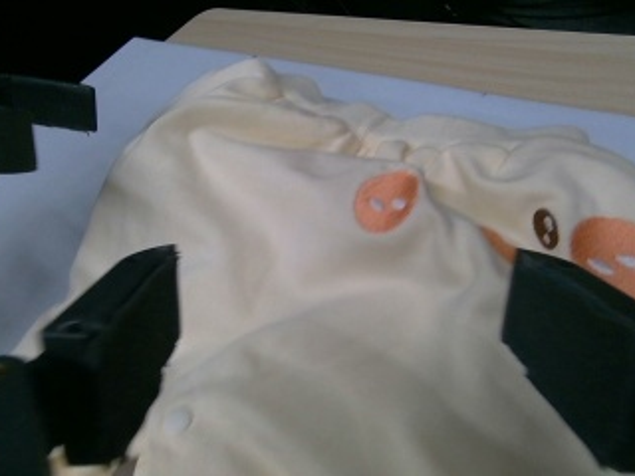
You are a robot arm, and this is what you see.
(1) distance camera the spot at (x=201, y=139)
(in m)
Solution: Close to 0.211 m.
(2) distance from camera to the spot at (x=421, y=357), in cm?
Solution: The camera is 12.5 cm from the spot at (x=421, y=357).
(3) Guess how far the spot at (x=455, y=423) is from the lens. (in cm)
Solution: Roughly 10.4 cm from the viewpoint.
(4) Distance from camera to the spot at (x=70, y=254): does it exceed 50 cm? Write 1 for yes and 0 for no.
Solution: 0
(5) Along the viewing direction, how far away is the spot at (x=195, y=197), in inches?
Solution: Roughly 7.9 in.
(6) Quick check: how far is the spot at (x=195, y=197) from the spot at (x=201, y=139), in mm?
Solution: ~31 mm
